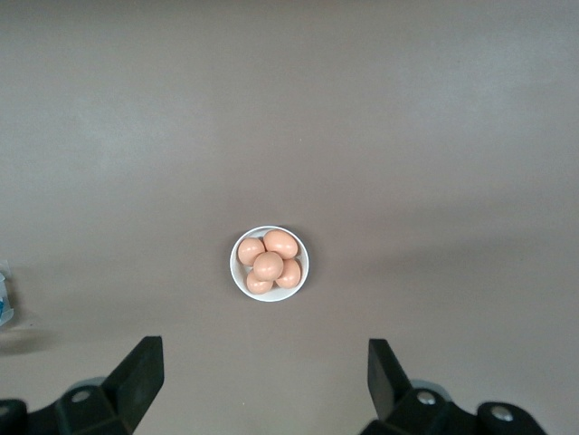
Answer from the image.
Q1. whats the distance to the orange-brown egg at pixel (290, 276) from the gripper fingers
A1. 35.3 centimetres

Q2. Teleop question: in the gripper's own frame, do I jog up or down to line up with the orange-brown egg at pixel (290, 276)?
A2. down

